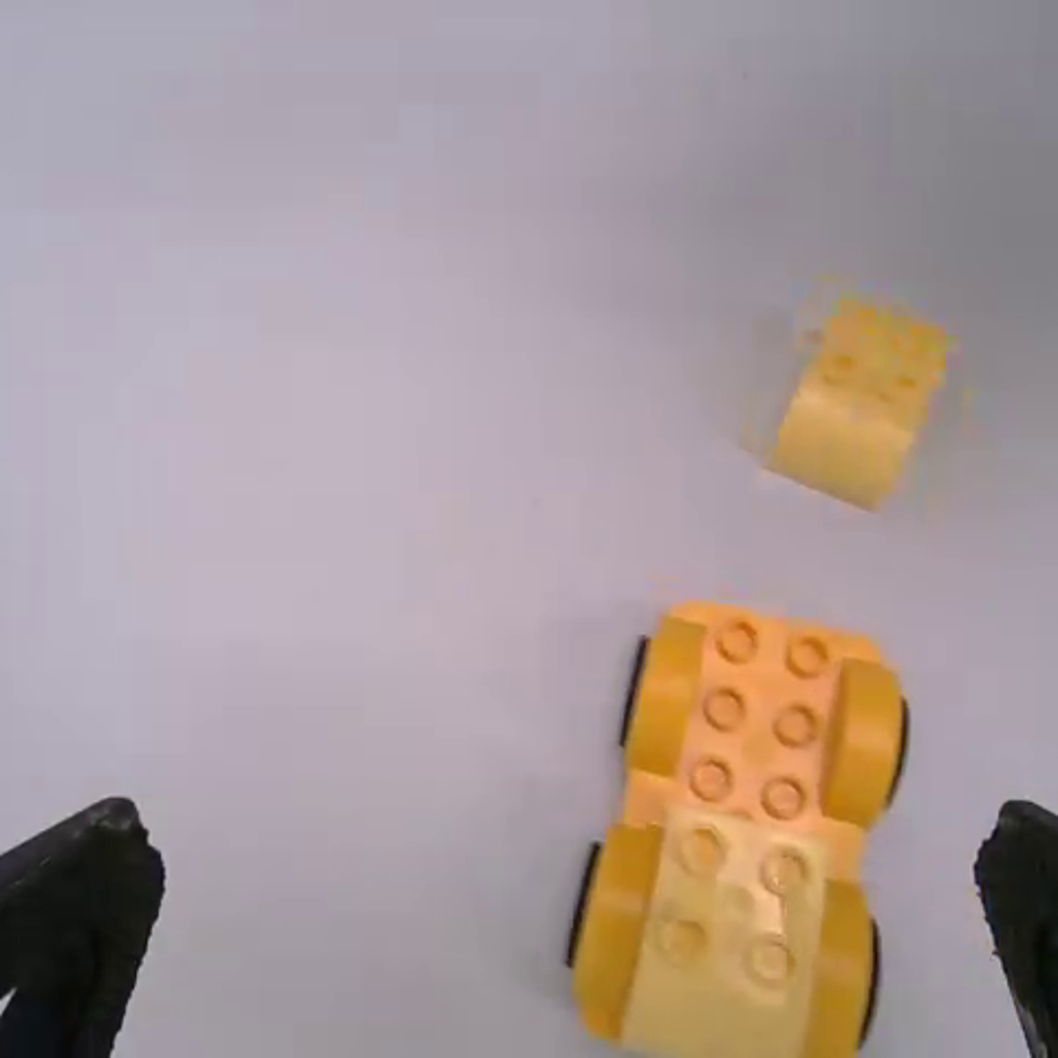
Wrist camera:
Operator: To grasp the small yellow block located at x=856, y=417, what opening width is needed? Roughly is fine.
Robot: 3 cm.
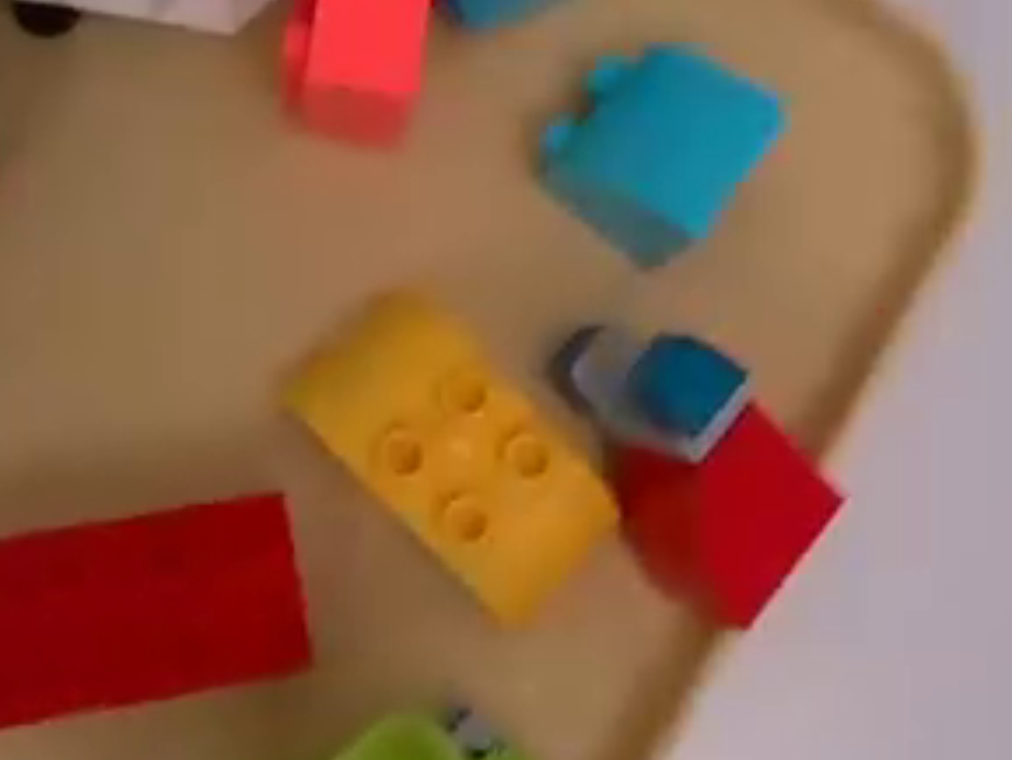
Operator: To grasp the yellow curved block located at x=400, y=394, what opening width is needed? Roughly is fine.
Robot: 3 cm.
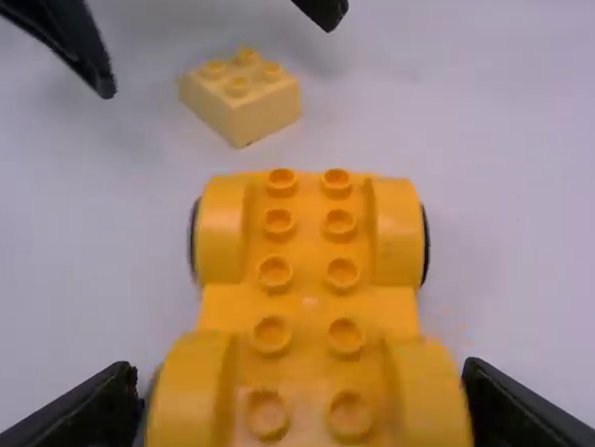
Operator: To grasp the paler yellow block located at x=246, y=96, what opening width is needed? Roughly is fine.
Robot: 4 cm.
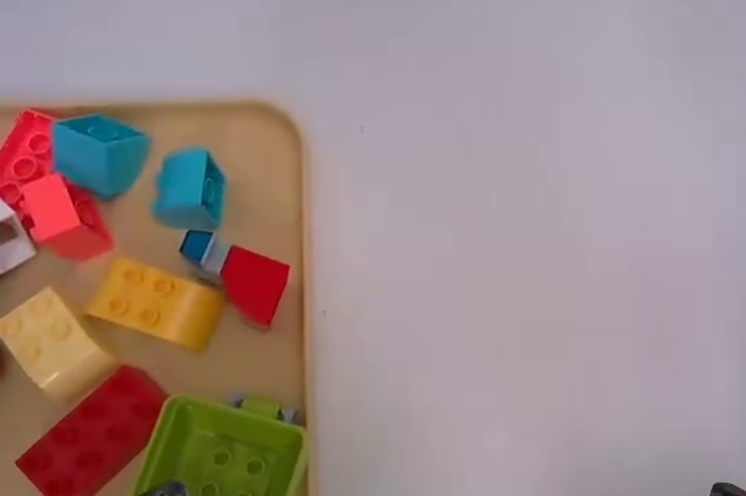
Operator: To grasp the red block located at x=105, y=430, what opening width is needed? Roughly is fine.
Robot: 4 cm.
